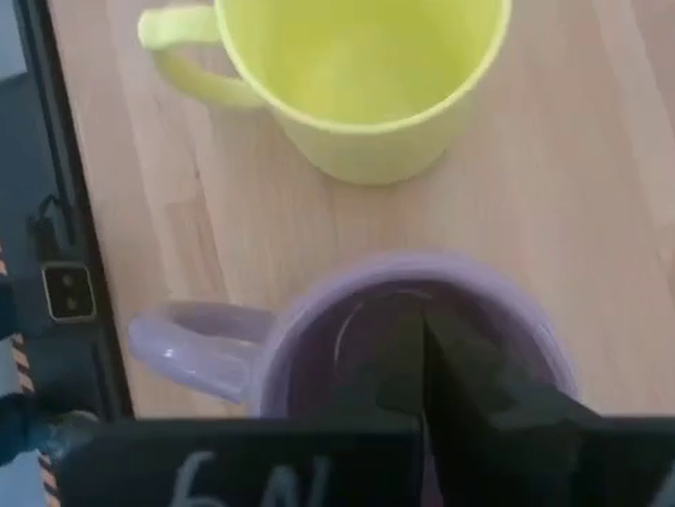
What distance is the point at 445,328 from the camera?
0.091 metres

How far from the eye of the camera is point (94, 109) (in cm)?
40.9

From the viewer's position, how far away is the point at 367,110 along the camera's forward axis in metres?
0.217

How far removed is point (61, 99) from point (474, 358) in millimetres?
446

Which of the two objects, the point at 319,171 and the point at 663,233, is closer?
the point at 319,171

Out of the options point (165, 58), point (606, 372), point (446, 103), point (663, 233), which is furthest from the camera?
point (663, 233)

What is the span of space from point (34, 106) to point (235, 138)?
10.99 inches

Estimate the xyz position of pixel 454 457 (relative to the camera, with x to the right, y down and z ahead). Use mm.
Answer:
(19, 32, 73)

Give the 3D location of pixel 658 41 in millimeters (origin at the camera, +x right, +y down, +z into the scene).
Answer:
(259, -171, 354)

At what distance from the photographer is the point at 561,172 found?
21.6 cm

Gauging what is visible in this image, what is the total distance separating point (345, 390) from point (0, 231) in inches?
63.53

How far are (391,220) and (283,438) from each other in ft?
0.629

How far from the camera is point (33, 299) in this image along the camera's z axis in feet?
1.110

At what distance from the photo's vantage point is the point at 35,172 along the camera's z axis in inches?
16.00

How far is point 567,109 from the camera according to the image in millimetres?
218

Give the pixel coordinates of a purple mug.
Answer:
(349,354)

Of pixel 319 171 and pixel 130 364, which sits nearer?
pixel 319 171

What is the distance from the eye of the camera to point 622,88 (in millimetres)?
355
